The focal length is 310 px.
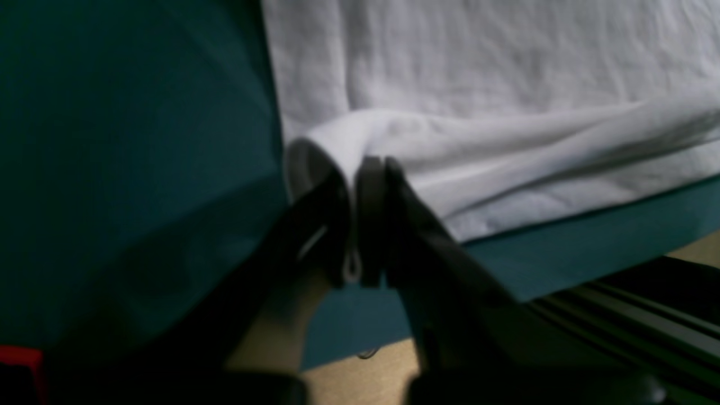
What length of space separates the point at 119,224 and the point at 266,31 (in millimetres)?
97

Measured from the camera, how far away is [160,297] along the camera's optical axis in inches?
4.99

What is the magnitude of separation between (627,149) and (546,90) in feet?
0.198

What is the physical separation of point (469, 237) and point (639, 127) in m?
0.114

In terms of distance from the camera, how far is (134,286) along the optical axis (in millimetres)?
124

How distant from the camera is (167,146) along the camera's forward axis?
12.0cm

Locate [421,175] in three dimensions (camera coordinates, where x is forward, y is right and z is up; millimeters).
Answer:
(138, 25, 14)

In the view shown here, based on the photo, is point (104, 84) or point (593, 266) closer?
point (104, 84)

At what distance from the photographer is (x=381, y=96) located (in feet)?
0.441

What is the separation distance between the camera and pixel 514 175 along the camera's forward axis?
0.499ft

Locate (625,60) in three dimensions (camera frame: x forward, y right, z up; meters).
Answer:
(0.163, 0.140, 0.078)

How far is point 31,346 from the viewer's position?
118 millimetres

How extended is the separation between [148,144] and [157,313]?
0.228ft

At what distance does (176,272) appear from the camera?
0.127 metres

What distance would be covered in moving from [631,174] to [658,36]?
0.077m

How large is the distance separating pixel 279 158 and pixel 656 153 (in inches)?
8.24

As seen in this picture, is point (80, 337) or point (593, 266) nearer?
point (80, 337)

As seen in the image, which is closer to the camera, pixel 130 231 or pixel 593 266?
pixel 130 231

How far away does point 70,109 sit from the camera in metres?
0.112

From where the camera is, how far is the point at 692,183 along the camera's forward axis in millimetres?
186

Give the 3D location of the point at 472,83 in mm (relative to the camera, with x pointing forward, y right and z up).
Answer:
(144, 50, 58)
